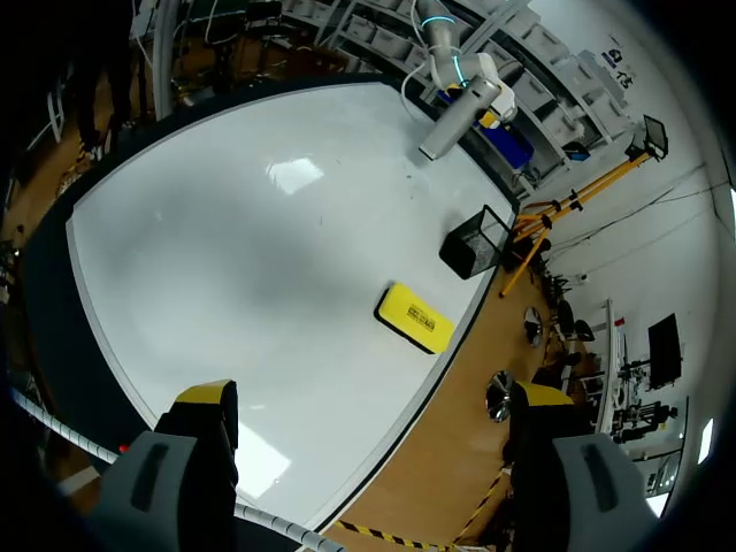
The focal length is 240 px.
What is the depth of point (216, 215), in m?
0.256
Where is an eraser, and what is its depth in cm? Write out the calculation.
Location: (416, 319)
Edge pixels: (403, 337), (426, 304)
Apparent size = √((426 - 403)² + (337 - 304)²) = 40 px
Actual size ≈ 5.4 cm
Depth = focal length × actual size / apparent size = 240 × 5.4 / 40 = 32.4 cm
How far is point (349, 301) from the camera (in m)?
0.302
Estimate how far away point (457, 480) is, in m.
1.053
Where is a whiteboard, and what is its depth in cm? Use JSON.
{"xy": [231, 254], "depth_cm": 25.2}
